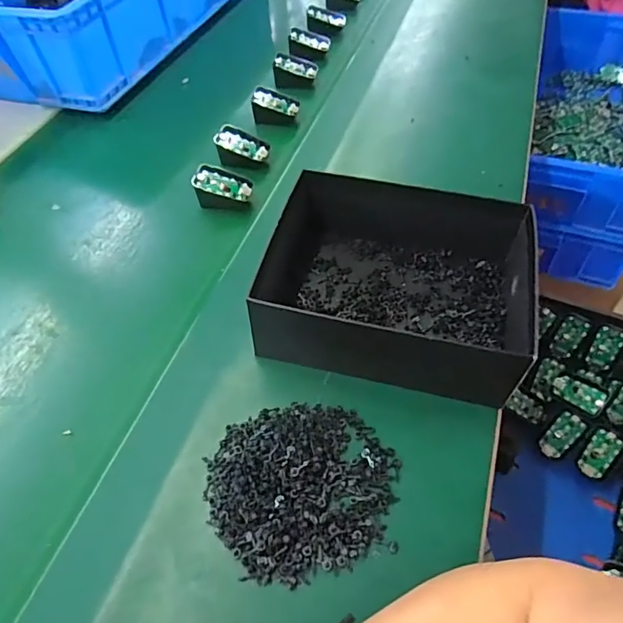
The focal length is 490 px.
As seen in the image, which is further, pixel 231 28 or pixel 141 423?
pixel 231 28

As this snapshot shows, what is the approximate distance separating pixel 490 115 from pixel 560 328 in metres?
0.32

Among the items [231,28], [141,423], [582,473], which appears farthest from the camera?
[231,28]

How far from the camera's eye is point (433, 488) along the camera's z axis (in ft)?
1.30

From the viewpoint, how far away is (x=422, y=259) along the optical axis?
53.3cm

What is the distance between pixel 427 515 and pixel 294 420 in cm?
12.8

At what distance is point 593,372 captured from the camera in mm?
675

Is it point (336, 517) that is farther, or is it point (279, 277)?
point (279, 277)

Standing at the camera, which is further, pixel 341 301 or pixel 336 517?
pixel 341 301

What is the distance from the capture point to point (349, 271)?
0.53m

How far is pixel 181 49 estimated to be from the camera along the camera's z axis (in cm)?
82.4

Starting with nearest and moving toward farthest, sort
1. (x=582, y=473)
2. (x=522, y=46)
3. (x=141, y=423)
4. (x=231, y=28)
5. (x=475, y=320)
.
(x=141, y=423) → (x=475, y=320) → (x=582, y=473) → (x=522, y=46) → (x=231, y=28)

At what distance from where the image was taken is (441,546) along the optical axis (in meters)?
0.37

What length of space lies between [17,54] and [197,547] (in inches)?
26.99

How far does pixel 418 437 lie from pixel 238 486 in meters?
0.15

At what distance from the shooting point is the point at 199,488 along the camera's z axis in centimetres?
39.5

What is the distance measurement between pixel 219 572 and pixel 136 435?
5.39 inches

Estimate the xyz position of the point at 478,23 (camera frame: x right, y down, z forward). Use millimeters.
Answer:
(289, -498, 856)

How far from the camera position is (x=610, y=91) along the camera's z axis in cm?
110.1

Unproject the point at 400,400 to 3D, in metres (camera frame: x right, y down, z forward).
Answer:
(0.081, 0.081, 0.448)

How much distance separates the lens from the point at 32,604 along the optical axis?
364 millimetres

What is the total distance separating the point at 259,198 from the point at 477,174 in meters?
0.28

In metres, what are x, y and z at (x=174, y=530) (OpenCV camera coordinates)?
(-0.105, 0.167, 0.377)
